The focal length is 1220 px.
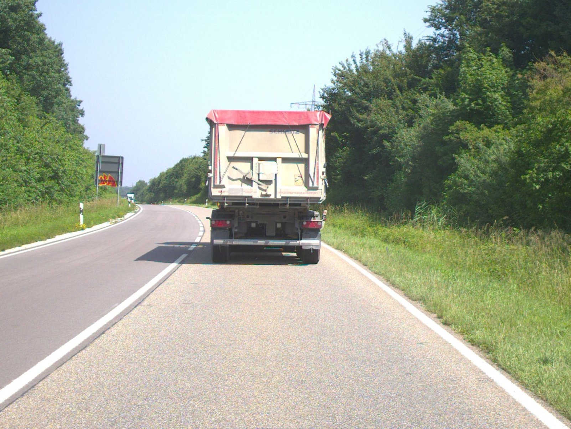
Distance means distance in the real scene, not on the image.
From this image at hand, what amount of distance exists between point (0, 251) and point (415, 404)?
21.9 metres

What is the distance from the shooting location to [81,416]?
8.50m

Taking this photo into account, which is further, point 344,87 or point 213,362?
point 344,87

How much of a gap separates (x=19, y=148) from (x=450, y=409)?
4693 cm

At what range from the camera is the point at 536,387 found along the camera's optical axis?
32.6 ft

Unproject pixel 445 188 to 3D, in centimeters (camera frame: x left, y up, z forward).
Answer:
(-634, 102, 4839)

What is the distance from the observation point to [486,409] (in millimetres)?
9033

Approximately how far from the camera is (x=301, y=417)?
8.44 m

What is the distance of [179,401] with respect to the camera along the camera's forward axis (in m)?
9.04

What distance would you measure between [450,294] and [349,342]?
4.67m

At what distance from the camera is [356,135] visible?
68.4 metres

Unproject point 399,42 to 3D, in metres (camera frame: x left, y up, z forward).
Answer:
(-6.40, 9.62, 68.77)

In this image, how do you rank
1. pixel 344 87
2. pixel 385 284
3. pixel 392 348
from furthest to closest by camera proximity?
pixel 344 87 > pixel 385 284 > pixel 392 348

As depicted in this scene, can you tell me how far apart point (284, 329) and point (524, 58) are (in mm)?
41681

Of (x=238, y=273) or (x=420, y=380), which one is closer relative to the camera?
(x=420, y=380)

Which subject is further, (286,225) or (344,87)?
(344,87)

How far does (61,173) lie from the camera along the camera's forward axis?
6798 centimetres

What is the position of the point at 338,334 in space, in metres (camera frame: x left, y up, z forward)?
(-0.59, -1.33, 13.66)

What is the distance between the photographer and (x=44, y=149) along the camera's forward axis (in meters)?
66.5

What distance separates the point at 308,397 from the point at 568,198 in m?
20.4

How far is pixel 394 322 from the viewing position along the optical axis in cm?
1519

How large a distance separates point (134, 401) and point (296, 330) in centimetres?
510

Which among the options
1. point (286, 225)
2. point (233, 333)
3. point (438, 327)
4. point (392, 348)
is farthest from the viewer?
point (286, 225)
